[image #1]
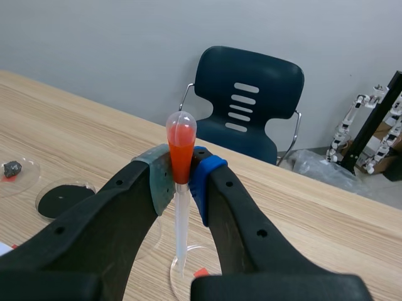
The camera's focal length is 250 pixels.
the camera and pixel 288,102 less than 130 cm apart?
yes
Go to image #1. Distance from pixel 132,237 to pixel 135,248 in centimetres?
0.6
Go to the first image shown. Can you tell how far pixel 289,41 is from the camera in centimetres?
116.0
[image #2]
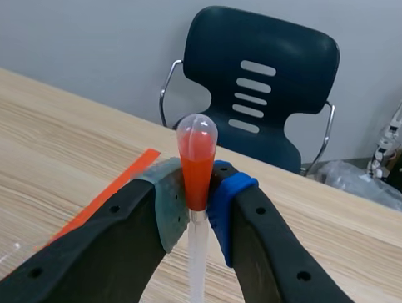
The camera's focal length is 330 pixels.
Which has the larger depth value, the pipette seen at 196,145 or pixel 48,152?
pixel 48,152
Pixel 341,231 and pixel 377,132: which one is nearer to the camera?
pixel 341,231
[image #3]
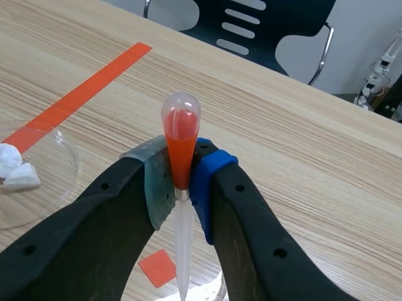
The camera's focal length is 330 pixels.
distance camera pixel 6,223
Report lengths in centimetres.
21.1
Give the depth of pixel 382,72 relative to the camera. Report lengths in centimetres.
145.1
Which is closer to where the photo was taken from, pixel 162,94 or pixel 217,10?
pixel 162,94
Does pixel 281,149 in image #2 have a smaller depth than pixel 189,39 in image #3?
no
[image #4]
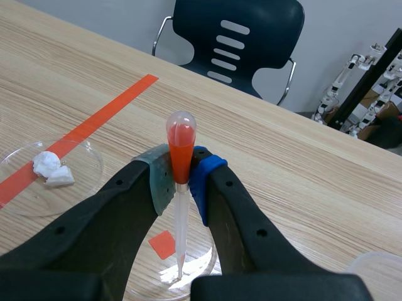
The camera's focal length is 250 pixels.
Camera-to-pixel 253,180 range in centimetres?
28.9
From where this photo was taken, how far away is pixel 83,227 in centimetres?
6.1
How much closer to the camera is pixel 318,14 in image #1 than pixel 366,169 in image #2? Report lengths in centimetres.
50.9
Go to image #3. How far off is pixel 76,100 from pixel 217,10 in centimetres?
76.4
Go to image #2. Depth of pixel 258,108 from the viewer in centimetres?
106.0
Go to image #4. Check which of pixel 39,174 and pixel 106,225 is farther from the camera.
pixel 39,174
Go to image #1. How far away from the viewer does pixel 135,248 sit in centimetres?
8.8
